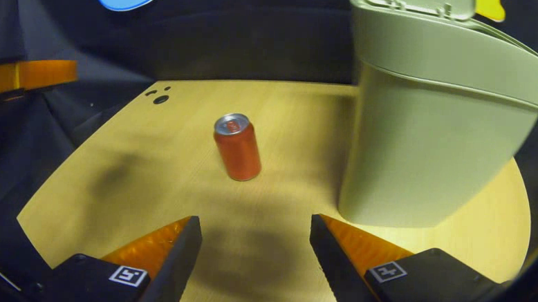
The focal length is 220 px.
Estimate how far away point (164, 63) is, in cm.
65.8
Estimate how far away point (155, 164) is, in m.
0.42
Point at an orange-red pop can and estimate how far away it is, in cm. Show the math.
Location: (234, 130)
Endpoints: (219, 150), (256, 143)
Apparent size = √((256 − 219)² + (150 − 143)²) = 38 px
Physical size ≈ 5.4 cm
Distance = focal length × physical size / apparent size = 220 × 5.4 / 38 = 31.3 cm
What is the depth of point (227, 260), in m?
0.24
